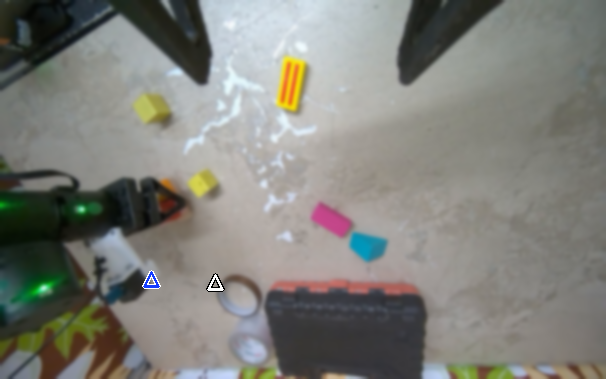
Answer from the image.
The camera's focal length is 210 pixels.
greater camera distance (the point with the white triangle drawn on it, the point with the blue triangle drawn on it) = the point with the white triangle drawn on it
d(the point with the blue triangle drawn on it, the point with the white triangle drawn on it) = 167 mm
